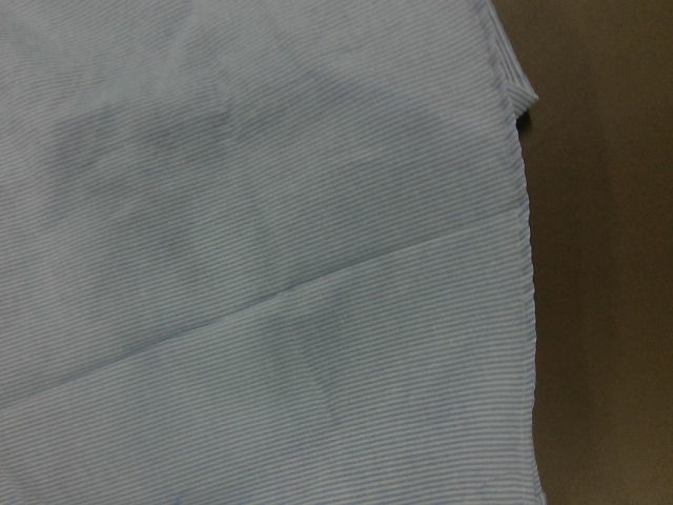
| camera depth of pixel <164, 202> | 10.7 in |
| depth of pixel <338, 71> | 10.1 in |
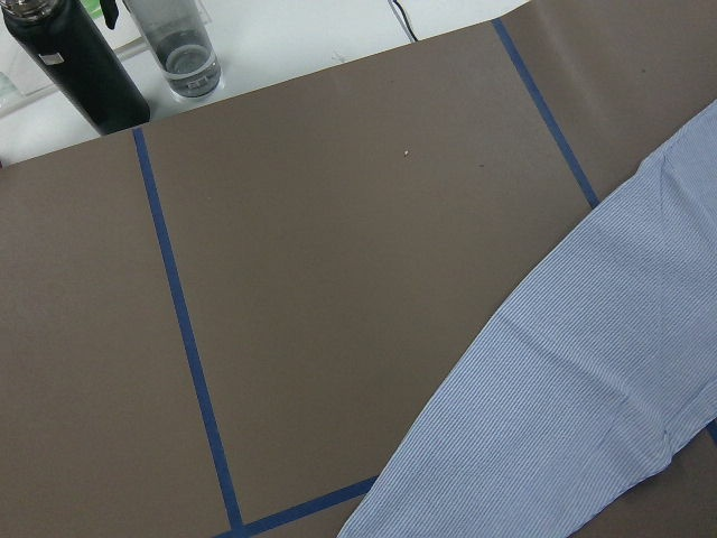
| camera depth of pixel <567, 91> | 21.3 in |
| depth of pixel <426, 114> | 21.1 in |
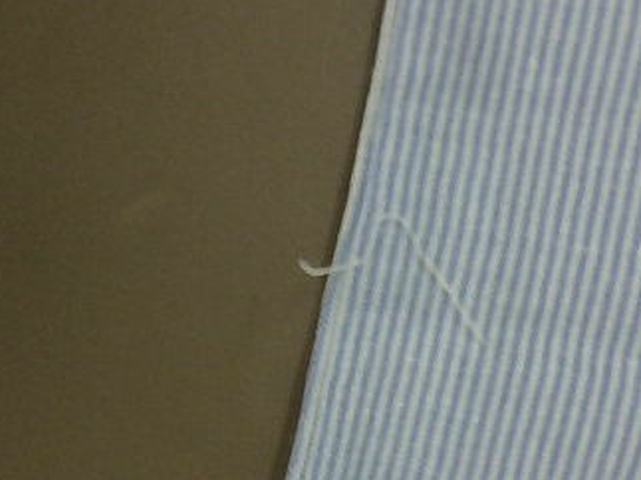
| camera depth of pixel <618, 395> | 6.3 in |
| depth of pixel <78, 453> | 5.9 in |
